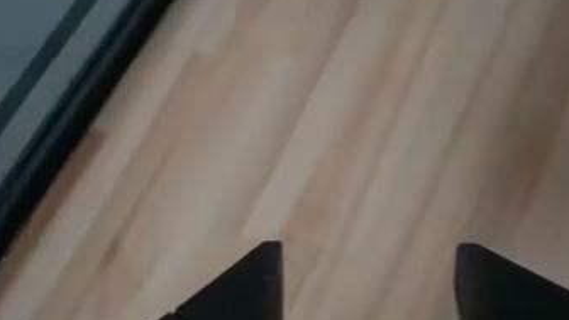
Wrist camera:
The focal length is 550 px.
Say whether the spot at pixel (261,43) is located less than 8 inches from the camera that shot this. nope
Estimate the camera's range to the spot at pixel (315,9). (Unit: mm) Roughly 376 millimeters from the viewpoint.
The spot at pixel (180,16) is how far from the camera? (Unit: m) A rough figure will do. Around 0.40 meters.
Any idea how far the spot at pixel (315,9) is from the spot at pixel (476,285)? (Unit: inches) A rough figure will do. Straight line: 12 inches.
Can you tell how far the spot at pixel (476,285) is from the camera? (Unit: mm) Maybe 91 millimeters.
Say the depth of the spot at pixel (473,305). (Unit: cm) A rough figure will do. Roughly 9 centimeters.
